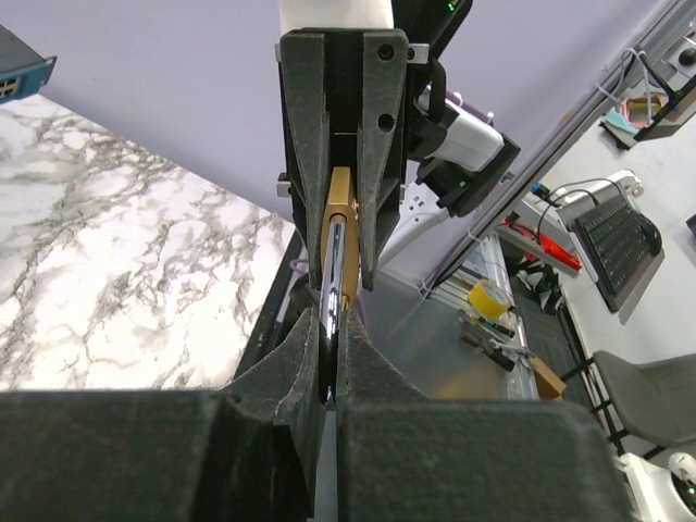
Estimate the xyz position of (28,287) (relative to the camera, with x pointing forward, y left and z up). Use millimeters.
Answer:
(560, 428, -28)

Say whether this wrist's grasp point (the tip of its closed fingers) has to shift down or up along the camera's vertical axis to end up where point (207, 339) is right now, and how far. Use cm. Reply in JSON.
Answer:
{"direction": "down", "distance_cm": 9.2}

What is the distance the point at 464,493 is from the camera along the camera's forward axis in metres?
0.030

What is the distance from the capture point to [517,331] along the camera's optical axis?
103.4cm

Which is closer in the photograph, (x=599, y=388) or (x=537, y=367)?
(x=537, y=367)

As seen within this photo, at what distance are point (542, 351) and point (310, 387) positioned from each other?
2.787 metres

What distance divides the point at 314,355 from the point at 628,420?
208.2 cm

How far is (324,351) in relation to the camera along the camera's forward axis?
10.2 centimetres

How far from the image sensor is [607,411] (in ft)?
7.591

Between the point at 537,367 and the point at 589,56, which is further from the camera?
the point at 537,367

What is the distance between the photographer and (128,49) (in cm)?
75.9

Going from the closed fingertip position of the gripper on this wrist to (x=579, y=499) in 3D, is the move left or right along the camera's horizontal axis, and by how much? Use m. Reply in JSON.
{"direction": "right", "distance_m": 0.023}

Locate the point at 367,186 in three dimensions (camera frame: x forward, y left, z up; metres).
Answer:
(0.201, -0.008, 0.038)

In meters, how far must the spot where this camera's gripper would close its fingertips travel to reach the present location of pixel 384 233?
0.101

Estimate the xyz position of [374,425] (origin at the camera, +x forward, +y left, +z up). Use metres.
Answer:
(0.033, -0.002, -0.012)

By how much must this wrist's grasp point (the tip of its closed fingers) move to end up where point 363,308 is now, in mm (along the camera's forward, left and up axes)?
(698, -32, -65)

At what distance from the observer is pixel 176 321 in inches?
24.93

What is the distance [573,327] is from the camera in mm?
2855

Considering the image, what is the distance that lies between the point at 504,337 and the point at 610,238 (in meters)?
0.390

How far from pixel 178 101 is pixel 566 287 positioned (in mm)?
3009

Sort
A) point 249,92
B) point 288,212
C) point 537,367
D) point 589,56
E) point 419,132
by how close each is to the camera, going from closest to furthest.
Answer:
1. point 419,132
2. point 589,56
3. point 249,92
4. point 288,212
5. point 537,367

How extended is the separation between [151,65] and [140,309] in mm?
461

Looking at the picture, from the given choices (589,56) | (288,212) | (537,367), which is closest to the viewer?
(589,56)

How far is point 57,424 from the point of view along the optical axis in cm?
3.3

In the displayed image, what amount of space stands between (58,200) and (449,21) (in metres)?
0.662

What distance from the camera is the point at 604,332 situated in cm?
264.1

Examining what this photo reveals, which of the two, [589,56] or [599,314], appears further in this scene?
[599,314]
